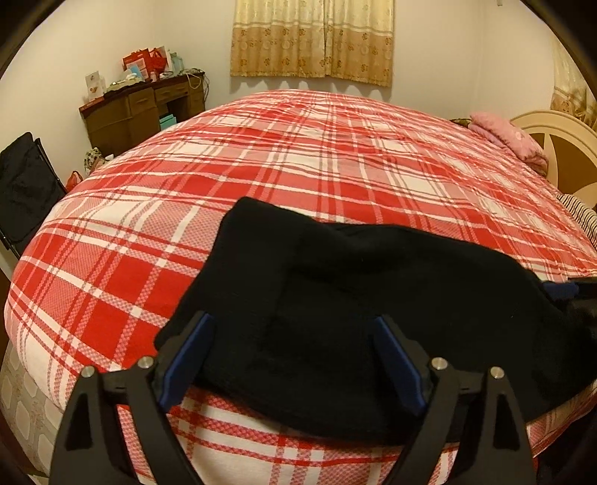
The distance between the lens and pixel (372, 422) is 78 millimeters.
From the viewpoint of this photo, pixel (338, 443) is 85 millimeters away.
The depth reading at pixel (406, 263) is 146 millimeters.
